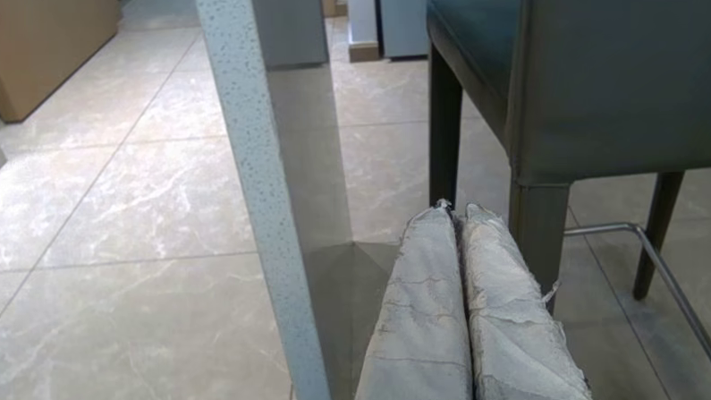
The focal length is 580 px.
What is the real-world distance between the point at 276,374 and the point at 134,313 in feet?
1.204

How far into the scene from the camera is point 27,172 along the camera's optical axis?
1809 mm

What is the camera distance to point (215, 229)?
4.769 ft

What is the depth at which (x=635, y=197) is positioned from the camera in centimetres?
140.0

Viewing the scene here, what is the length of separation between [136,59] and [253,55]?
236.5 cm

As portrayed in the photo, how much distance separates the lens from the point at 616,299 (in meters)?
1.101

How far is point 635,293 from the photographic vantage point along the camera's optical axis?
43.15 inches

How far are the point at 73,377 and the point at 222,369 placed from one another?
275mm

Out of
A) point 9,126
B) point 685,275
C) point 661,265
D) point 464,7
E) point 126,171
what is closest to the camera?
point 464,7

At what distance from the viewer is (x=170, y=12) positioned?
324.3 cm

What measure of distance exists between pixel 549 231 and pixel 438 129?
16.93 inches

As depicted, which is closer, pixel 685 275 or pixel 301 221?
pixel 301 221

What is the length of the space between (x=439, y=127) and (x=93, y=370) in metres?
0.771

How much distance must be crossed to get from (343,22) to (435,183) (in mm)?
2001

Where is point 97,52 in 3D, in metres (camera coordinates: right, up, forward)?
(-1.143, 0.648, 2.755)

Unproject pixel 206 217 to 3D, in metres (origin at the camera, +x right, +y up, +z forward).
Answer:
(-0.373, -0.050, 1.506)

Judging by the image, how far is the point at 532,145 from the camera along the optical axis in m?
0.431

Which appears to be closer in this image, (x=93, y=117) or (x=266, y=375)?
(x=266, y=375)

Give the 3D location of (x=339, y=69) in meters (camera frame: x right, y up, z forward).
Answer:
(-0.054, 0.496, 2.308)

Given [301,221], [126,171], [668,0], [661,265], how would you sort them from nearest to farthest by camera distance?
1. [668,0]
2. [301,221]
3. [661,265]
4. [126,171]

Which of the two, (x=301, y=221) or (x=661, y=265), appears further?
(x=661, y=265)

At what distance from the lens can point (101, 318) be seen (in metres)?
1.210

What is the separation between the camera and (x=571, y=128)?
0.420 meters
